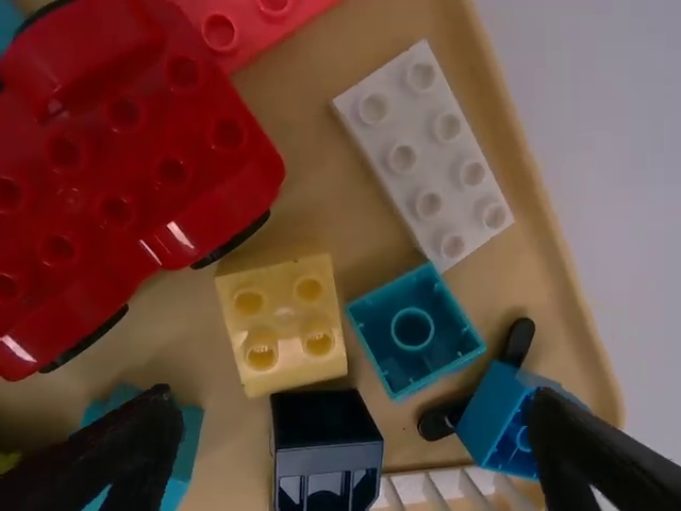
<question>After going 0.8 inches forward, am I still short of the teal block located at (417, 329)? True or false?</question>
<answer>true</answer>
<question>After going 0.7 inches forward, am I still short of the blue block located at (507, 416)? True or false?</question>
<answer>true</answer>
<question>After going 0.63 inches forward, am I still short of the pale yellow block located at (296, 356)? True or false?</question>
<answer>true</answer>
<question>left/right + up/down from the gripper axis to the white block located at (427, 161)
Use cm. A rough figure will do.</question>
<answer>2 to the right, 4 up</answer>
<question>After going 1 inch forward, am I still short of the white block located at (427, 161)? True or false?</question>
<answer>true</answer>
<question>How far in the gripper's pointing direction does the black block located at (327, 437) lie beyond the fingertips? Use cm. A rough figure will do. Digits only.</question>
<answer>2</answer>
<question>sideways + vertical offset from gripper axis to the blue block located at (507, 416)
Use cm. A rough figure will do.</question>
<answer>5 to the right, 4 down</answer>
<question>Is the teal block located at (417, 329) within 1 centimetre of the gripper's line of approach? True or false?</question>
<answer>false</answer>
